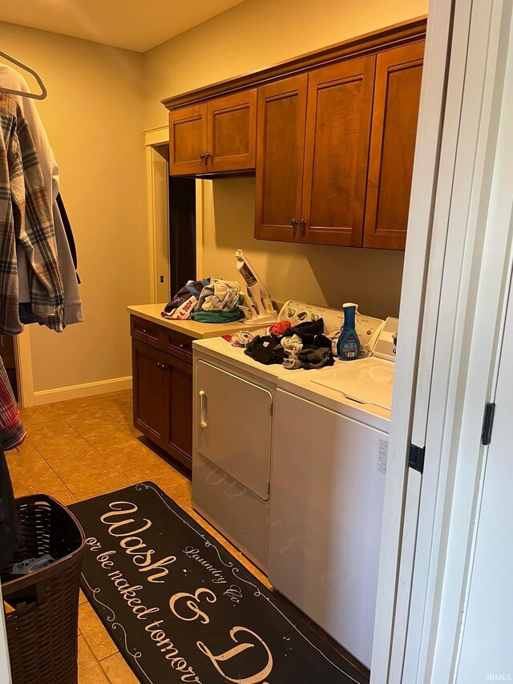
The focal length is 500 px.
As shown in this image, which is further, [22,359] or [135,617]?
[22,359]

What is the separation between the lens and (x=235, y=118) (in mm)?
2670

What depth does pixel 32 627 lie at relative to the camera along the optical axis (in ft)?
4.38

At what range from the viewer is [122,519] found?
2.65 m

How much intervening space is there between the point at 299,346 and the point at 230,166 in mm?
1161

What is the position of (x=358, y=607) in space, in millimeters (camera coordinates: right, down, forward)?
(352, 914, 1736)

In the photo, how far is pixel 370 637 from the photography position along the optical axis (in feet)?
5.60

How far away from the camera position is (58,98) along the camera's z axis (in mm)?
3830

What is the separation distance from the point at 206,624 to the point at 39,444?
204 centimetres

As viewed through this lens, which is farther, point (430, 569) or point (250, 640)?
point (250, 640)

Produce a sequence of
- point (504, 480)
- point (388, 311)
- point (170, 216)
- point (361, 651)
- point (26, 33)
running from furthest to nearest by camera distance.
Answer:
point (170, 216) > point (26, 33) > point (388, 311) > point (361, 651) > point (504, 480)

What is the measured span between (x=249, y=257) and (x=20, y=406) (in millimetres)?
2283

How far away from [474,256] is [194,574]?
1.87 meters

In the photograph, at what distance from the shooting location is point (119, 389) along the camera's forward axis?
463 centimetres

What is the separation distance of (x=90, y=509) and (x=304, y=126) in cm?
223

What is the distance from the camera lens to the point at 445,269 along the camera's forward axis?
1061 millimetres

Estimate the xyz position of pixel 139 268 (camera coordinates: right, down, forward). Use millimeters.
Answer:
(-1049, -659, 4500)

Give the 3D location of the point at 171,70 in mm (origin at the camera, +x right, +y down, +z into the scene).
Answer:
(-653, -2080, 3857)

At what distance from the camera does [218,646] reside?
1.87 metres

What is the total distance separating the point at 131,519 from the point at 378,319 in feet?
5.37

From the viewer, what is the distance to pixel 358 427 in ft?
5.48

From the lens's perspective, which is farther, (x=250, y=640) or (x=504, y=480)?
(x=250, y=640)

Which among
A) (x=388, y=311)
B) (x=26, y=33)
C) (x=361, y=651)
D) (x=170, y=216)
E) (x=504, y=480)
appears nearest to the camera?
(x=504, y=480)
